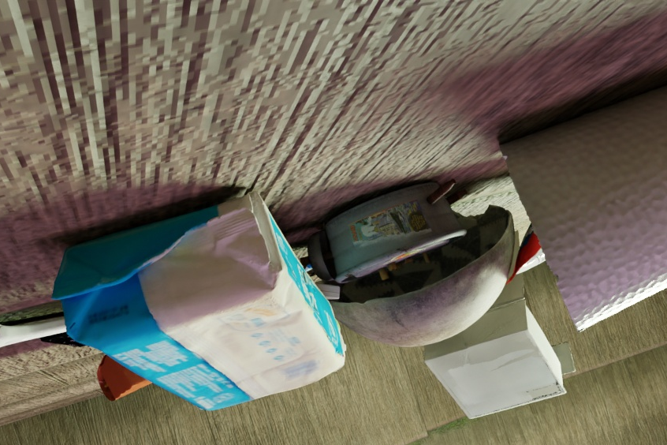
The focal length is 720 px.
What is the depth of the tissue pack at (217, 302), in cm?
45.4
